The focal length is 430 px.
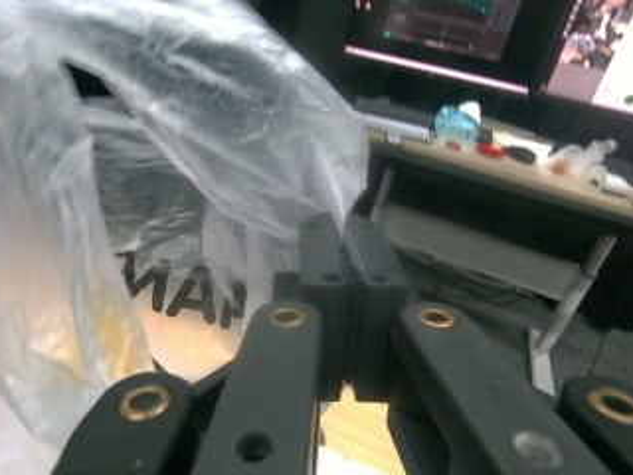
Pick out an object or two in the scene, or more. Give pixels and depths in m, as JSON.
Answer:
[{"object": "desk", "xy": [576, 194], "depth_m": 1.010}]

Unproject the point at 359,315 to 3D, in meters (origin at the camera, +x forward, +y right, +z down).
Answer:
(0.082, 0.008, 0.015)

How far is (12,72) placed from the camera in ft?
0.471

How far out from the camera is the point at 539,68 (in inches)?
51.11

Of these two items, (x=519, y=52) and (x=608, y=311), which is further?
(x=608, y=311)

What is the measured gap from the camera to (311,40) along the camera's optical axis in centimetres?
179.0

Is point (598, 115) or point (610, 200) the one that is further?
point (598, 115)

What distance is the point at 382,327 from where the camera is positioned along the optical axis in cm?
8.0

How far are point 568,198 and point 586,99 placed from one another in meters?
0.461

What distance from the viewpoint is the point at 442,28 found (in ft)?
4.392

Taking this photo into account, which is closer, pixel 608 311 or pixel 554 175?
pixel 554 175

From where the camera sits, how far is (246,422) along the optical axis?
0.167 ft

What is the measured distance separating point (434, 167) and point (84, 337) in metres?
0.959

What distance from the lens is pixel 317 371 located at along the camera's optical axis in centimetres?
6.1

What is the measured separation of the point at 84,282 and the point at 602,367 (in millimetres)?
1954

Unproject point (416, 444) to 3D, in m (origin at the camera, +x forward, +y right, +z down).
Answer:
(0.070, 0.016, 0.034)

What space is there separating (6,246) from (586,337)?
2.078 meters

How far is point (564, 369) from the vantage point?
1601mm
